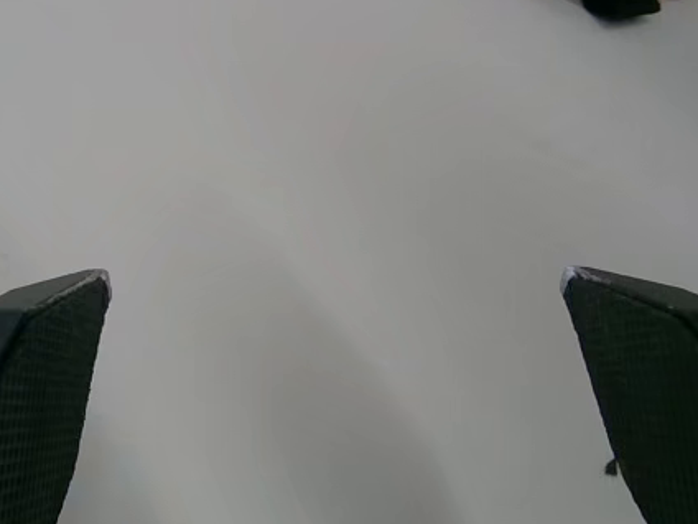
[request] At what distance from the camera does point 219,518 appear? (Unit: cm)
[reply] It's about 12.9 cm away.
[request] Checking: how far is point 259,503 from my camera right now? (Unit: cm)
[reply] The camera is 13.3 cm from point 259,503.
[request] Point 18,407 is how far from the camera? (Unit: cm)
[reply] It's roughly 6.5 cm from the lens.
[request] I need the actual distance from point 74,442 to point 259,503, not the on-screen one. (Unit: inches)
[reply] About 2.3 in, straight-line.
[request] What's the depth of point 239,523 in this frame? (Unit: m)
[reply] About 0.130 m.
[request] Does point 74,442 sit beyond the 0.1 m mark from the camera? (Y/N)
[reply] N
